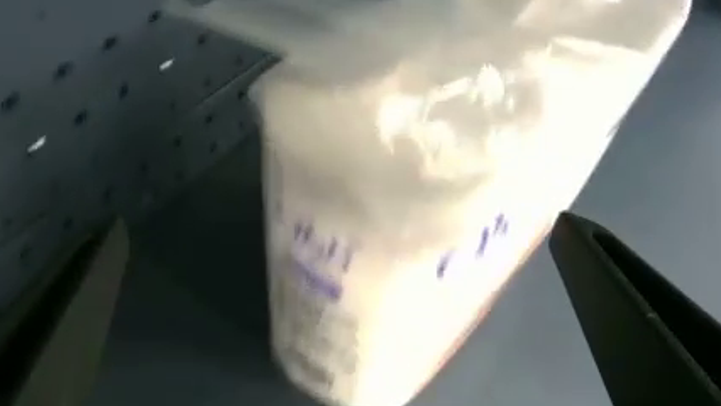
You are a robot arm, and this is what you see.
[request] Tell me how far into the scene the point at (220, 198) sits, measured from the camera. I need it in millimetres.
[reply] Approximately 335 millimetres.
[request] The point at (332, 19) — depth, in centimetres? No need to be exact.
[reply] Close to 15 centimetres.
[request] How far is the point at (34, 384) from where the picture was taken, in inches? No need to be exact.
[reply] About 3 inches from the camera.
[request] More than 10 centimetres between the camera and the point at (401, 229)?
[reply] yes
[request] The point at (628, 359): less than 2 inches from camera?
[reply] no
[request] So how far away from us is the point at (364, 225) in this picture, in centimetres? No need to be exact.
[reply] Depth: 15 centimetres.
